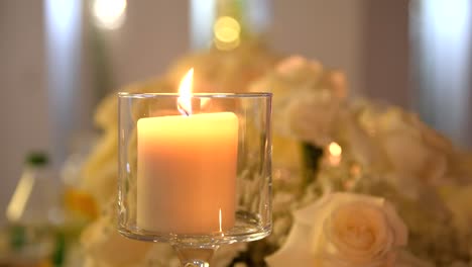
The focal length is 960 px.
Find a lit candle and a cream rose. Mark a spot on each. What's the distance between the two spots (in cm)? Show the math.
Lit candle: pixel (187, 170), depth: about 65.5 cm
Cream rose: pixel (304, 98), depth: about 88.3 cm
Difference in the image plane: about 11.1 cm
Depth difference = 88.3 - 65.5 = 22.8 cm
Total distance = sqrt(difference in the image plane^2 + depth difference^2) = sqrt(11.1^2 + 22.8^2) = 25.4 cm
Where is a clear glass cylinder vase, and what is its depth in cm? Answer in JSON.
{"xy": [195, 168], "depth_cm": 65.5}
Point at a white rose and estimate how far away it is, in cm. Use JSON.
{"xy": [406, 139], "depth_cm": 86.6}
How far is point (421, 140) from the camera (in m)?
0.860
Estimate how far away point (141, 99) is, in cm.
67.4
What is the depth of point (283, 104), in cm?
89.2
